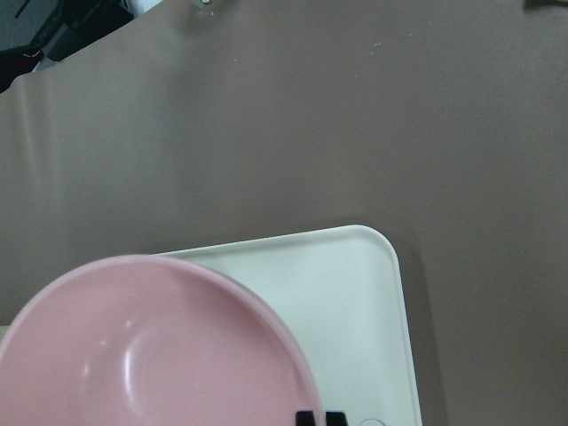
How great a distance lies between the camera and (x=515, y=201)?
0.296 meters

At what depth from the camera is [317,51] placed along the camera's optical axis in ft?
1.227

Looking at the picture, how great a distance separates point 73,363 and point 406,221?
0.816 ft

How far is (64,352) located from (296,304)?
0.209m

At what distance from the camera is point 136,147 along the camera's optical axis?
0.476 metres

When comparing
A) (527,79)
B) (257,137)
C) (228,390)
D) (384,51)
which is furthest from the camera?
(257,137)

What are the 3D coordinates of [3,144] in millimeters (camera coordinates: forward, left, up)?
(605, 416, 100)

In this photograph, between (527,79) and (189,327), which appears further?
(527,79)

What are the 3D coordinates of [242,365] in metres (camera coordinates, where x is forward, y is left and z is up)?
(0.192, 0.020, -0.072)

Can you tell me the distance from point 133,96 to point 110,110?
0.041 metres

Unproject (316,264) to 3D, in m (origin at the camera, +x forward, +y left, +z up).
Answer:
(0.363, -0.028, -0.047)

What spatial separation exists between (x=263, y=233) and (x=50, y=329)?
22.1 cm

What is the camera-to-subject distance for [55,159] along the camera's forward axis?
0.546 metres

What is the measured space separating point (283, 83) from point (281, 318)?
219mm

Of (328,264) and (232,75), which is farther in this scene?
(232,75)

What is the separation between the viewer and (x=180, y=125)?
446 millimetres

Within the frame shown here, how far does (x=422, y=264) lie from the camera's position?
0.323m

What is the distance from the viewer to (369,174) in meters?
0.346

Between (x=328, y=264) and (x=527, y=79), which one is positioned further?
(x=328, y=264)

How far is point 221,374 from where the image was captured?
0.194m

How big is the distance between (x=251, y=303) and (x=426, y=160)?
203 mm

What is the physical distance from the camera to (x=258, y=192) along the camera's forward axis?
0.396 m

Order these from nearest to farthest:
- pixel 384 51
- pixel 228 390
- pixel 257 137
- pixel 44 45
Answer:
pixel 228 390 → pixel 384 51 → pixel 257 137 → pixel 44 45
